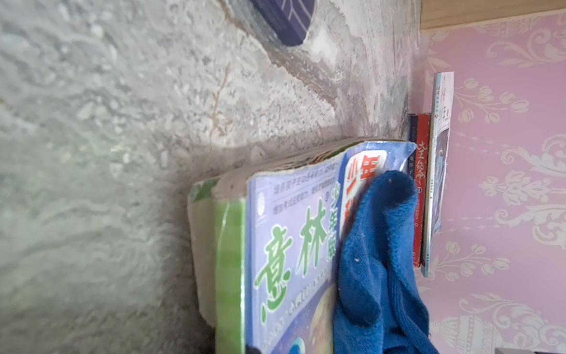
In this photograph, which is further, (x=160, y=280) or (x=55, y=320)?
(x=160, y=280)

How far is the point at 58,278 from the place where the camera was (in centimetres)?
5.4

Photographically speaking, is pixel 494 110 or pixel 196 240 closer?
pixel 196 240

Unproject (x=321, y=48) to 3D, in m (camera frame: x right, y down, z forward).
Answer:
(0.017, -0.059, 0.163)

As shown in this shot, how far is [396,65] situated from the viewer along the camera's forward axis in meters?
0.352

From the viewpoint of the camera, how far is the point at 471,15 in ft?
1.495

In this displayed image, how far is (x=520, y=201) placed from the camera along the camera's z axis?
0.632m

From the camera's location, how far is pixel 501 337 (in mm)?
660

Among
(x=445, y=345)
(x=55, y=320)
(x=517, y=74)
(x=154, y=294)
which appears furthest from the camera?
(x=445, y=345)

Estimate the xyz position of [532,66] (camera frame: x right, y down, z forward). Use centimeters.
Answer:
(40.7, -17.2, 60.9)

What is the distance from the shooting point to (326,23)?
167 millimetres

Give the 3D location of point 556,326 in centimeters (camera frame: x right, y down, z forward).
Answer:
(46.0, 24.1, 62.7)

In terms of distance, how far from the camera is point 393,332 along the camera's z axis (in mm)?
215

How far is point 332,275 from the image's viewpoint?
6.75 inches

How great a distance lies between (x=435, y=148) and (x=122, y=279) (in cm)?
46.1

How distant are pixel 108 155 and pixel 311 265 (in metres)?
0.098

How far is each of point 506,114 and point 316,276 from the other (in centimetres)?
62.3

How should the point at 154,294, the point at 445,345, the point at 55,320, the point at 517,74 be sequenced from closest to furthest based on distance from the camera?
the point at 55,320 < the point at 154,294 < the point at 517,74 < the point at 445,345

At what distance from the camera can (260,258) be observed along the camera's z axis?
0.095 m

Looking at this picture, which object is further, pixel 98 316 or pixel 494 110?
pixel 494 110

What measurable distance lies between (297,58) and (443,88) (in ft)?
1.342

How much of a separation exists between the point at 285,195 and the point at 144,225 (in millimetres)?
48
